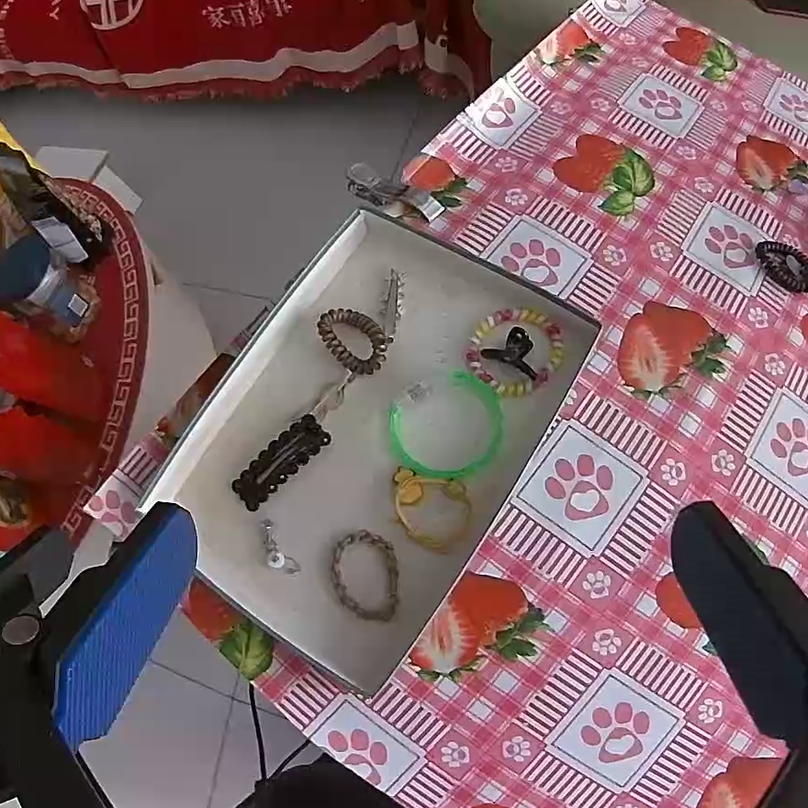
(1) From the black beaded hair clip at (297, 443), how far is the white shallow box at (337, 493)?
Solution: approx. 4 cm
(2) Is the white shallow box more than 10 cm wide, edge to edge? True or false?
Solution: true
